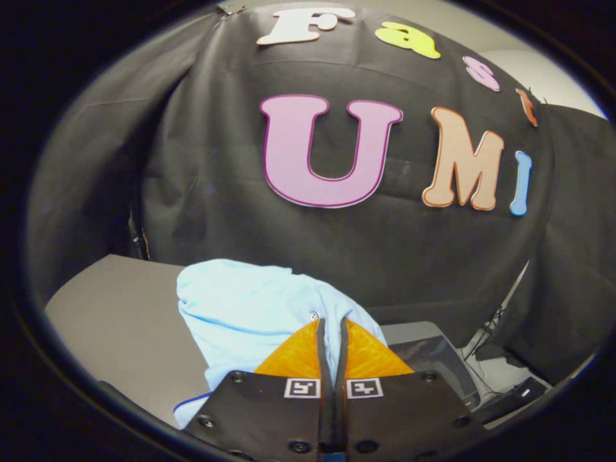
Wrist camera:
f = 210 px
For the spot at pixel (x=269, y=124) and the spot at pixel (x=241, y=222), which is farther from the camera?
The spot at pixel (x=241, y=222).
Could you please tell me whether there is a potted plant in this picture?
No, there is no potted plant in view.
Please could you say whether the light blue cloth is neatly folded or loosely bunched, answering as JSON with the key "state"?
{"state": "loosely bunched"}
How far off is the spot at pixel (x=240, y=258) from whoever took this picture in inches?
20.0 in.
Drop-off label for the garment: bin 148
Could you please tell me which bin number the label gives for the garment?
Bin 148
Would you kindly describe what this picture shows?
A gripper with orange-yellow fingers is at a light blue garment on a grey surface, in front of a black cloth backdrop decorated with large colourful letters.
Give me the depth of the point at (x=437, y=356). (in inches)
12.5 in.
